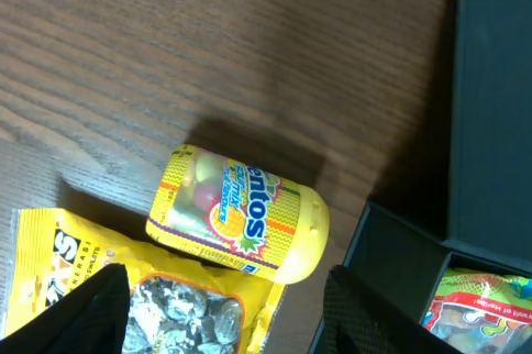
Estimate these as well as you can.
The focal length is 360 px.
### Is the gap between the gripper fingertips and the lid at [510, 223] at most 0.27 m, measured in a straight line?
[A] Yes [B] No
A

### Is the gummy bag at [202, 309] within 0.2 m of the gripper's fingertips, taking the shortest straight path?
[A] No [B] Yes
B

